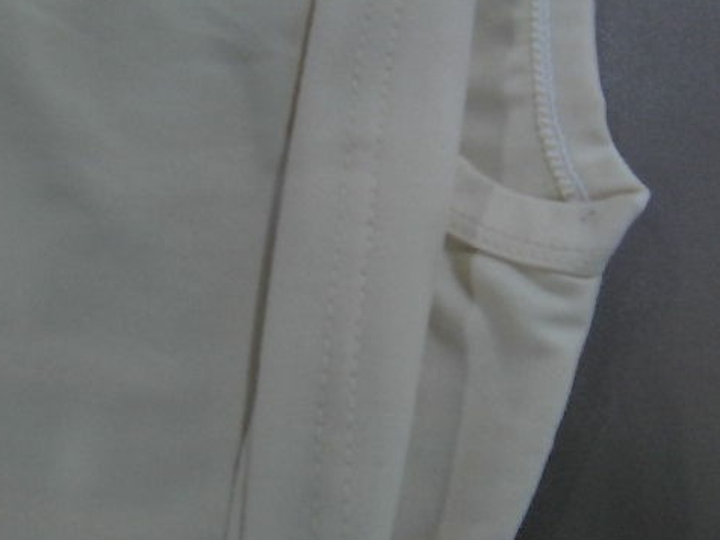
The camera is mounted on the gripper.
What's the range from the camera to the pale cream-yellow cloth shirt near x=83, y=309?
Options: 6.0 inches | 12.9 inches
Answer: 6.0 inches
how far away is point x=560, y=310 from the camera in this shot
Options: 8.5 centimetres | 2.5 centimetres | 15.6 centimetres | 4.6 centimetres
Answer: 15.6 centimetres
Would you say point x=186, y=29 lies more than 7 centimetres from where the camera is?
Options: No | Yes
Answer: Yes
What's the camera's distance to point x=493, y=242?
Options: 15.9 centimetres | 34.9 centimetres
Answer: 15.9 centimetres
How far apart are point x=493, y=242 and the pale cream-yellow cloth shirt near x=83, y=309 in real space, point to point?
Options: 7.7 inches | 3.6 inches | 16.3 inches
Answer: 3.6 inches
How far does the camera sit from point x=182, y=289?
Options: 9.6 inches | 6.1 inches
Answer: 6.1 inches
